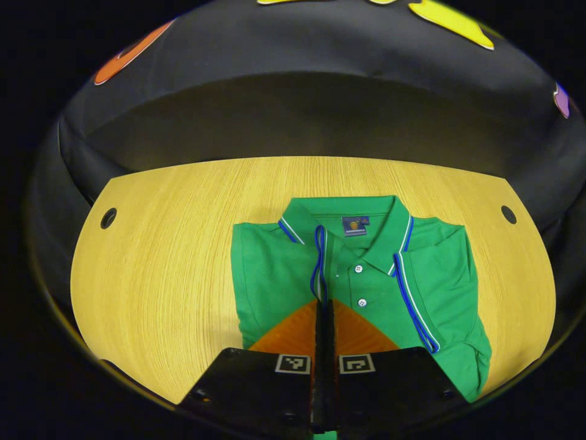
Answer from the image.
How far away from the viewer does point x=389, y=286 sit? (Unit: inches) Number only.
6.9
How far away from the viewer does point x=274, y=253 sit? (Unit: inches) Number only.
8.3
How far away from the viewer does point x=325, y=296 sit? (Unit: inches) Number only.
6.0
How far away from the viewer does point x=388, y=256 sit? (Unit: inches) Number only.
7.6
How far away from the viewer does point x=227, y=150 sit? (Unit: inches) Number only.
12.0
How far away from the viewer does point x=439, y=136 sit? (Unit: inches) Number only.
9.0
